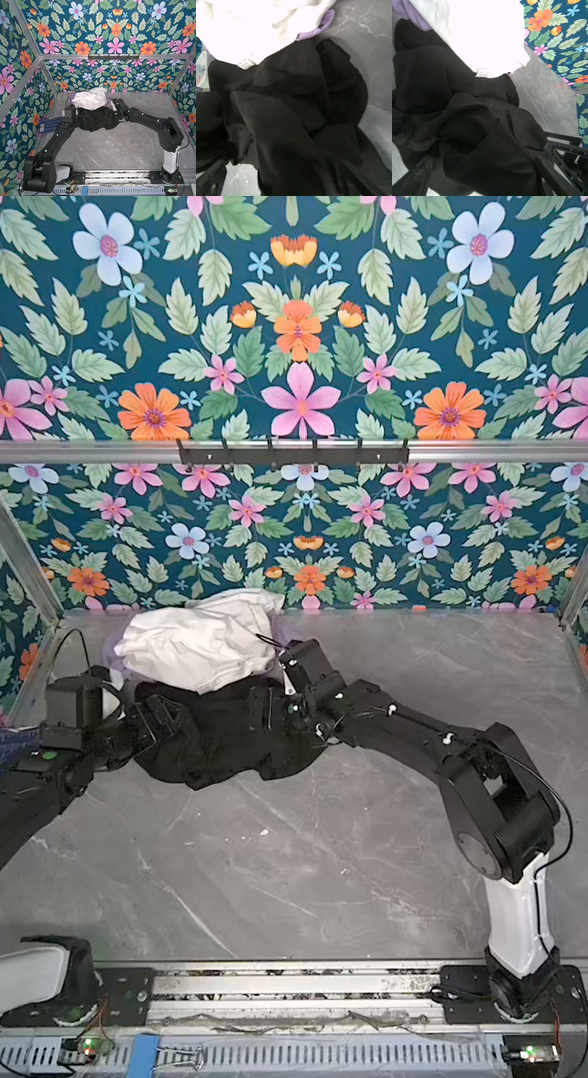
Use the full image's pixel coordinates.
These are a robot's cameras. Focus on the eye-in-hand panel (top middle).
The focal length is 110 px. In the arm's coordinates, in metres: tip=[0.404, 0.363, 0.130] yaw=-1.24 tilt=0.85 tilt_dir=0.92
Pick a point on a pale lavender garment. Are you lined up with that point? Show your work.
Pale lavender garment: pixel (320, 29)
Where the gripper would land if lowered vertically: (281, 164)
Offset right in the image ≈ 0.027 m
Offset up in the image ≈ 0.160 m
Image right, in the arm's axes = (cos(yaw), sin(yaw)) = (cos(-1.24), sin(-1.24)) = (0.325, -0.946)
Image up, in the arm's axes = (-sin(yaw), cos(yaw)) = (0.946, 0.325)
Move = offset right · image right + offset up · image up = 0.027 · (0.325, -0.946) + 0.160 · (0.946, 0.325) = (0.160, 0.026) m
New position = tip + move = (0.404, 0.363) + (0.160, 0.026) = (0.564, 0.389) m
Length of the move = √(0.160² + 0.026²) = 0.162 m
Lined up (within 0.02 m)? 0.162 ≥ 0.02, so no
